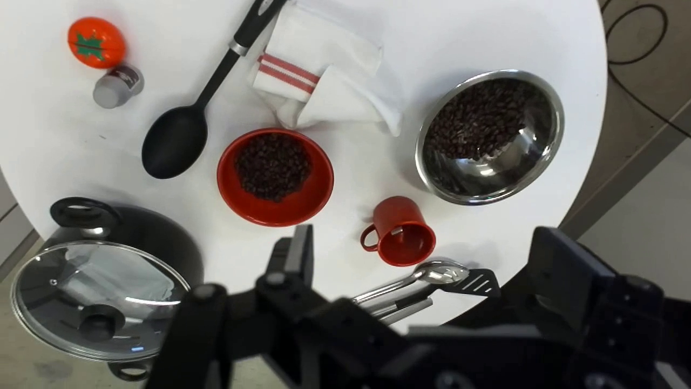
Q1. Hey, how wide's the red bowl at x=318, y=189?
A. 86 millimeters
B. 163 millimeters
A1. B.

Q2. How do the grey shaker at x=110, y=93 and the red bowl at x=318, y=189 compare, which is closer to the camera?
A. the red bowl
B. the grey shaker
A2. B.

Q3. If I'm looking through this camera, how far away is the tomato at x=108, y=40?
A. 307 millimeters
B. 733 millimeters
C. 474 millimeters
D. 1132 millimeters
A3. C.

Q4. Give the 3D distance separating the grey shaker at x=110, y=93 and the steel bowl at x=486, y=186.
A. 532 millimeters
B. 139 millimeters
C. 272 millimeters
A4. A.

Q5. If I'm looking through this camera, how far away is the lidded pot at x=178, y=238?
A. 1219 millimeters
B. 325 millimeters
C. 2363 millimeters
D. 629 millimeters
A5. D.

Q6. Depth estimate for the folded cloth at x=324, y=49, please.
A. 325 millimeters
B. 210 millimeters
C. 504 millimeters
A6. C.

